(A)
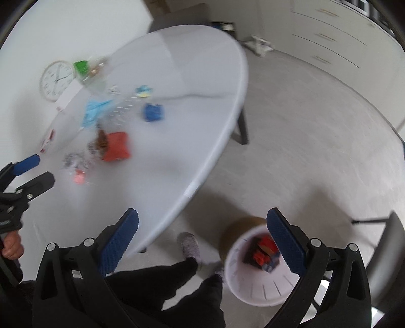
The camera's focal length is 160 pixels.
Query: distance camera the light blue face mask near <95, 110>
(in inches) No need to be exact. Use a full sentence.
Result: The light blue face mask near <95, 110> appears at a camera distance of 14 inches.
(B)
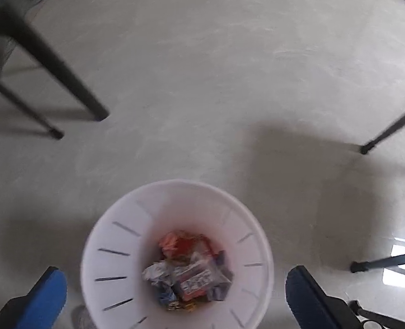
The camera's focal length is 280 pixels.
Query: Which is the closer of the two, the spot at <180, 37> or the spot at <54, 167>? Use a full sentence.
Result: Of the spot at <180, 37> and the spot at <54, 167>, the shallower in depth is the spot at <54, 167>.
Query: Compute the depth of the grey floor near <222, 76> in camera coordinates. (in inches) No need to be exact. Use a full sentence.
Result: The distance from the camera to the grey floor near <222, 76> is 42 inches.
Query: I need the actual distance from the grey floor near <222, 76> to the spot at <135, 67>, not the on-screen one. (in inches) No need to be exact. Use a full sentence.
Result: Going straight from the grey floor near <222, 76> to the spot at <135, 67> covers 14 inches.
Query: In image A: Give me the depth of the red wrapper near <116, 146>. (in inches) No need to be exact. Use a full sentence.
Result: The scene depth at the red wrapper near <116, 146> is 10 inches.
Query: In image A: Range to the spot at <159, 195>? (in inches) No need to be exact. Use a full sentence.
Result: Relative to the camera, the spot at <159, 195> sits at a depth of 9 inches.
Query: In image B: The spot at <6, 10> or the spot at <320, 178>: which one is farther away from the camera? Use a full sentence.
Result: Between the spot at <6, 10> and the spot at <320, 178>, the one lying at greater depth is the spot at <320, 178>.
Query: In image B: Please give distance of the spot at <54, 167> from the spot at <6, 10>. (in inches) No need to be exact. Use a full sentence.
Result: Between the spot at <54, 167> and the spot at <6, 10>, the distance is 26 inches.
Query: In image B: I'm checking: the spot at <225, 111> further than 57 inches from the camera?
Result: No
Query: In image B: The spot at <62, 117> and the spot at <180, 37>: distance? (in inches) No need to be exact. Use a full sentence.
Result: As the crow flies, the spot at <62, 117> to the spot at <180, 37> is 24 inches.
